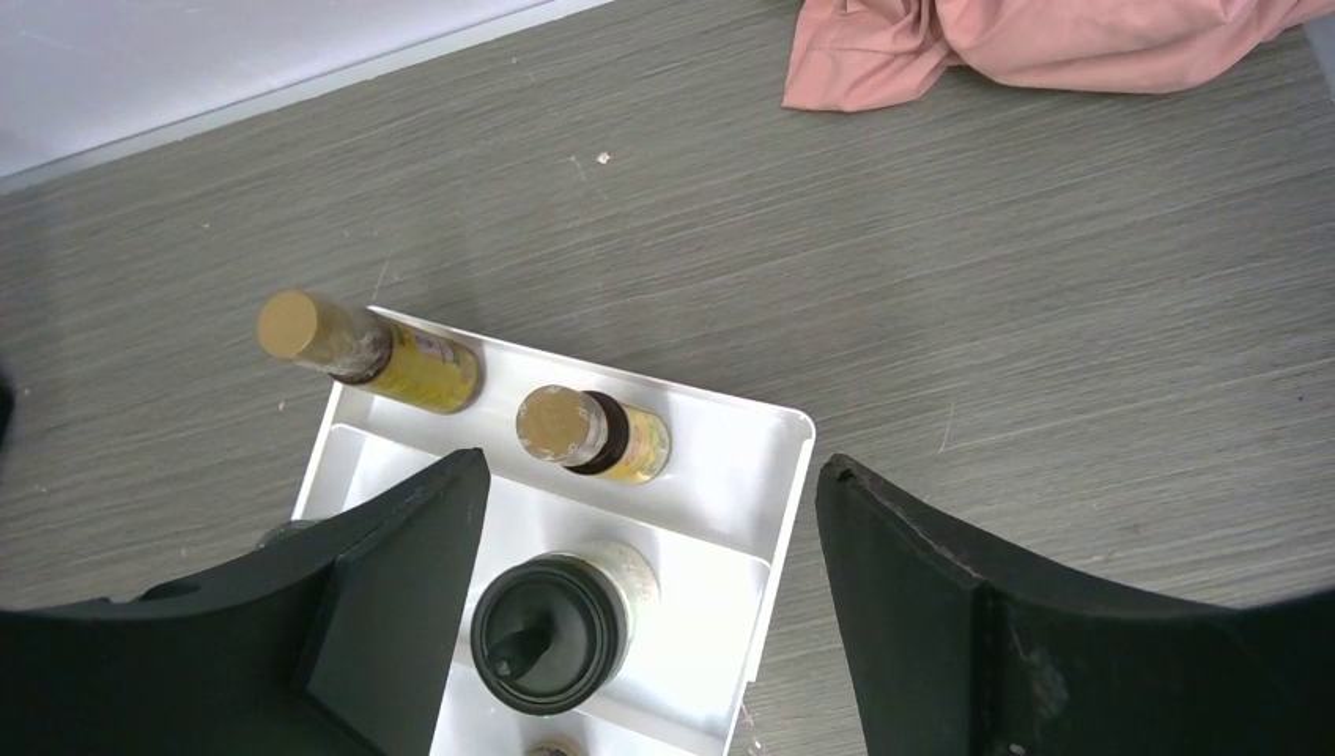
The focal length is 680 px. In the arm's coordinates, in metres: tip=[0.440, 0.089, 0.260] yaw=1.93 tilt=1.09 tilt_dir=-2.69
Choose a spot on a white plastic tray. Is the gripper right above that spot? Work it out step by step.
White plastic tray: at (707, 518)
Where the gripper would land: (730, 505)
Gap right in the image: about -0.013 m
Gap up in the image: about -0.008 m
Image right, in the arm's axes = (cos(yaw), sin(yaw)) = (cos(1.93), sin(1.93)) = (-0.352, 0.936)
Image up, in the arm's axes = (-sin(yaw), cos(yaw)) = (-0.936, -0.352)
Move = gap right * image right + gap up * image up = -0.013 * (-0.352, 0.936) + (-0.008) * (-0.936, -0.352) = (0.012, -0.009) m
Goal = tip + move = (0.440, 0.089) + (0.012, -0.009) = (0.452, 0.080) m
Length of the move = sqrt(0.012^2 + (-0.009)^2) = 0.015 m
Lined up (within 0.02 m)? 0.015 < 0.02, so yes
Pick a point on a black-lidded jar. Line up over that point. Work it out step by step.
Black-lidded jar: at (562, 610)
Where the gripper would land: (730, 505)
Gap right in the image: about -0.060 m
Gap up in the image: about -0.046 m
Image right, in the arm's axes = (cos(yaw), sin(yaw)) = (cos(1.93), sin(1.93)) = (-0.352, 0.936)
Image up, in the arm's axes = (-sin(yaw), cos(yaw)) = (-0.936, -0.352)
Move = gap right * image right + gap up * image up = -0.060 * (-0.352, 0.936) + (-0.046) * (-0.936, -0.352) = (0.064, -0.040) m
Goal = tip + move = (0.440, 0.089) + (0.064, -0.040) = (0.504, 0.049) m
Length of the move = sqrt(0.064^2 + (-0.040)^2) = 0.075 m
Already lined up (within 0.02 m)? 0.075 >= 0.02, so no
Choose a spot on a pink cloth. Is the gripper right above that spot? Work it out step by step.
Pink cloth: at (874, 46)
Where the gripper would land: (730, 505)
Gap right in the image: about 0.091 m
Gap up in the image: about 0.253 m
Image right, in the arm's axes = (cos(yaw), sin(yaw)) = (cos(1.93), sin(1.93)) = (-0.352, 0.936)
Image up, in the arm's axes = (-sin(yaw), cos(yaw)) = (-0.936, -0.352)
Move = gap right * image right + gap up * image up = 0.091 * (-0.352, 0.936) + 0.253 * (-0.936, -0.352) = (-0.269, -0.004) m
Goal = tip + move = (0.440, 0.089) + (-0.269, -0.004) = (0.171, 0.085) m
Length of the move = sqrt((-0.269)^2 + (-0.004)^2) = 0.269 m
Lined up (within 0.02 m)? 0.269 >= 0.02, so no
